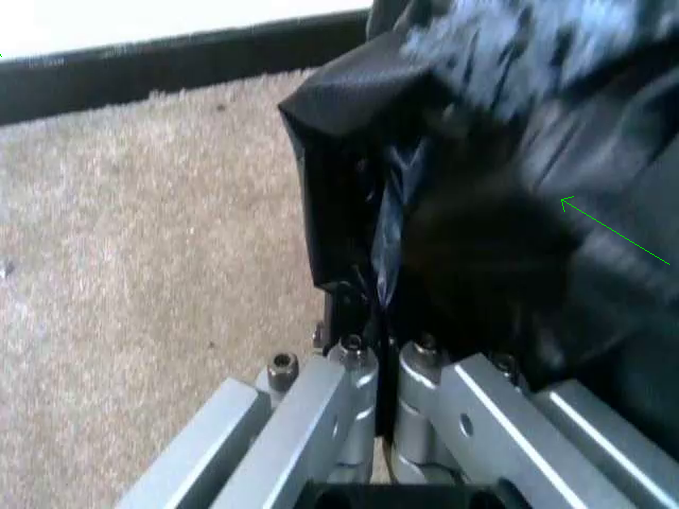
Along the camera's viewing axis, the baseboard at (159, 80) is 39 centimeters out.
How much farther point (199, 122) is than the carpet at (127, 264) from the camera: 7 centimeters.
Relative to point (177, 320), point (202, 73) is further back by 9 centimeters.
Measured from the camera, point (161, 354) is 29 centimeters away.
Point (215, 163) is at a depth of 37 centimeters.
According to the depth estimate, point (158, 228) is 34 centimeters from the camera.
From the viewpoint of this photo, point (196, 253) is 33 centimeters away.
